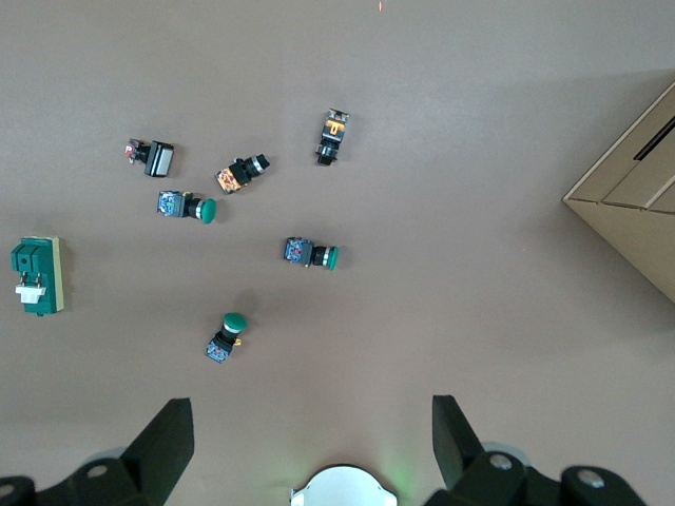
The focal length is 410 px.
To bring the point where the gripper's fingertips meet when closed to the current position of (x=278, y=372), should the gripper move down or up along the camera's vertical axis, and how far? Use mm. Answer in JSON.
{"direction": "down", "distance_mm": 138}

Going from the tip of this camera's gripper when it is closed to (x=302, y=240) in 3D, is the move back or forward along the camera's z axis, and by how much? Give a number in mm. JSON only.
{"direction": "forward", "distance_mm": 446}

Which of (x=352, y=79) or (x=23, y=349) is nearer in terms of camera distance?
(x=352, y=79)

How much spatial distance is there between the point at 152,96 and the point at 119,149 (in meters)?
0.094

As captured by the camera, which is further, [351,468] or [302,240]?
[351,468]

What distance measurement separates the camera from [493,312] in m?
0.655

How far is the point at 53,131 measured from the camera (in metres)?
0.608

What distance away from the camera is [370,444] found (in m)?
0.709

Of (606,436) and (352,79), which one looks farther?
(606,436)

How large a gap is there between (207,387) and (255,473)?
186mm

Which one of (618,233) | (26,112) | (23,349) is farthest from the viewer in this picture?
(23,349)

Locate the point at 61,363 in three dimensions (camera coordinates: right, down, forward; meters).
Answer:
(-0.474, 0.185, 0.688)

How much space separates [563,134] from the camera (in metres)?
0.595

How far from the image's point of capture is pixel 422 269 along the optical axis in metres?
0.642

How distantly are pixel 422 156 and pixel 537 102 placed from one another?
7.12 inches

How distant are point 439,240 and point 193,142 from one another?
0.401m

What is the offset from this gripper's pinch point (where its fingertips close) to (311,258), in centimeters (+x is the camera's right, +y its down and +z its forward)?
(-3.2, -5.4, 44.9)

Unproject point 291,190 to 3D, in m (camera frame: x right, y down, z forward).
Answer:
(-0.073, -0.098, 0.620)

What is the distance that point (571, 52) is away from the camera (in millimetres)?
572

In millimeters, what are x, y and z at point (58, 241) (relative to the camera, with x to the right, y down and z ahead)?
(-446, -20, 641)

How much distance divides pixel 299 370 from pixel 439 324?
24.4cm

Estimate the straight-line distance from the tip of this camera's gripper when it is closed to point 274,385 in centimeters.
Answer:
55.8

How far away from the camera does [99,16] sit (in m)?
0.574

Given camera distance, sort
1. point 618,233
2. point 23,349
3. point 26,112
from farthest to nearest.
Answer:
point 23,349
point 26,112
point 618,233

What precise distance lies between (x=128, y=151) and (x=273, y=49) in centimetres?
25.9

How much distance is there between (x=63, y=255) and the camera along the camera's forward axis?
64.7cm

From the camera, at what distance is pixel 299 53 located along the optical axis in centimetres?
57.9
